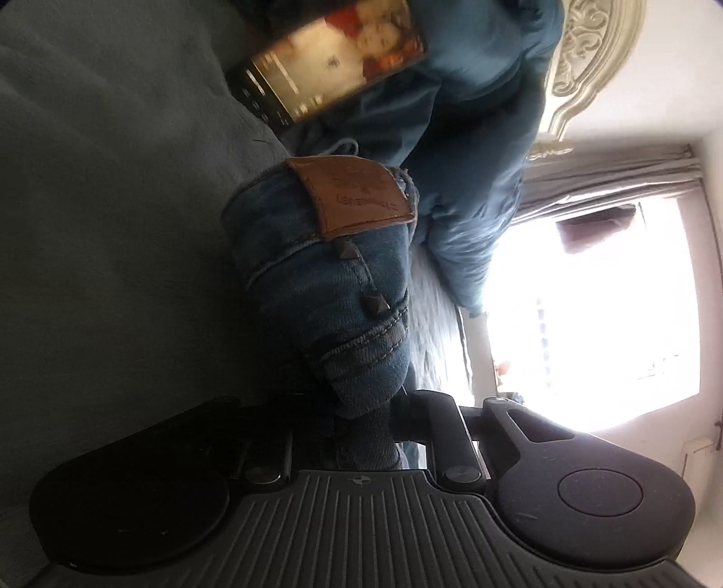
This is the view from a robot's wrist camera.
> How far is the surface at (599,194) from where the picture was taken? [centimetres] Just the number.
165.2
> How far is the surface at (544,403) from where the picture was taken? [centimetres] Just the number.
253.4
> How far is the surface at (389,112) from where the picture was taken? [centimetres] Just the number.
31.9
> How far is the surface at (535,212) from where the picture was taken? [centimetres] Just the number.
179.3
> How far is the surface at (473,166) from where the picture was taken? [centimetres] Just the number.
43.6
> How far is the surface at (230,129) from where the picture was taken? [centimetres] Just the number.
19.3
